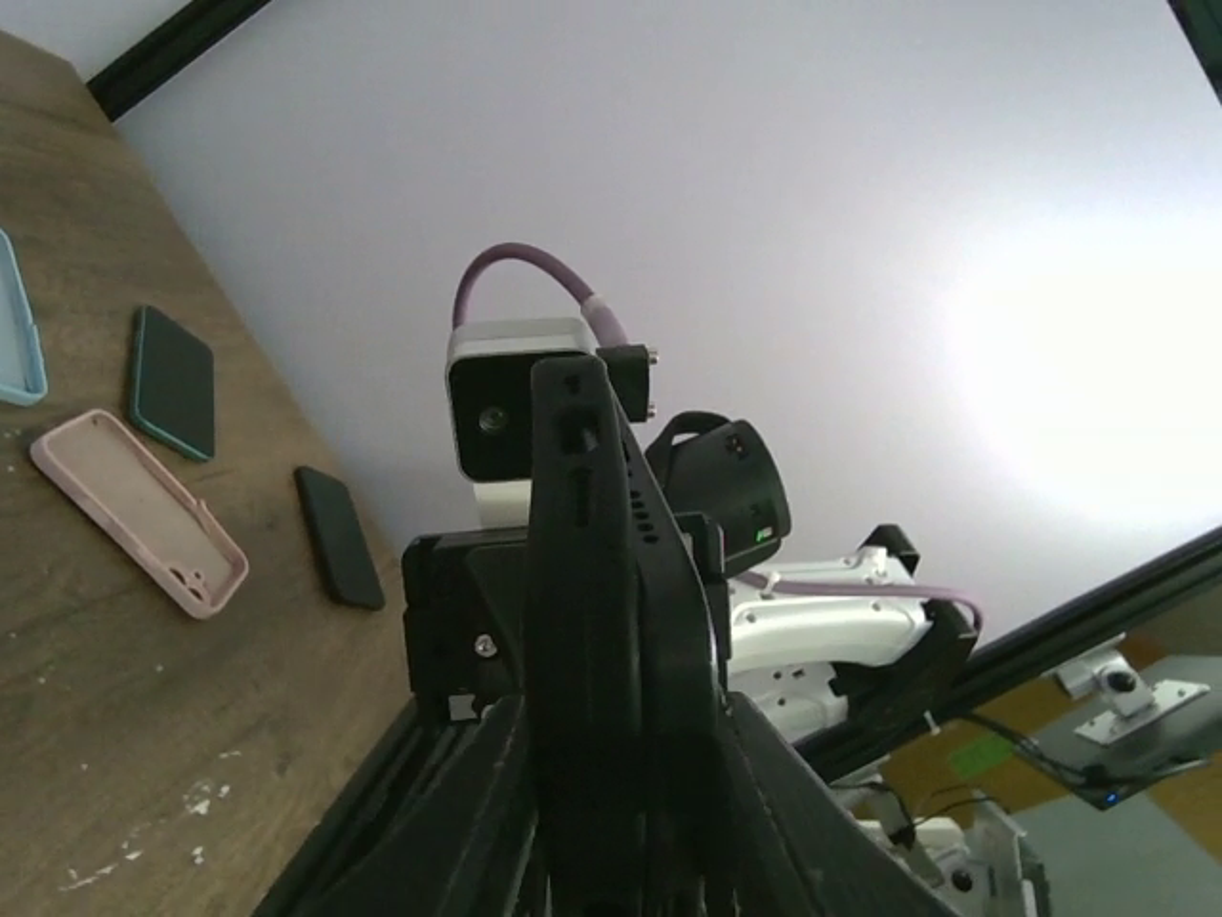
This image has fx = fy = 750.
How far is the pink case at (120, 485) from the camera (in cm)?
48.8
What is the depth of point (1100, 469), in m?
0.786
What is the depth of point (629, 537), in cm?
9.5
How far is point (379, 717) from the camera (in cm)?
62.0
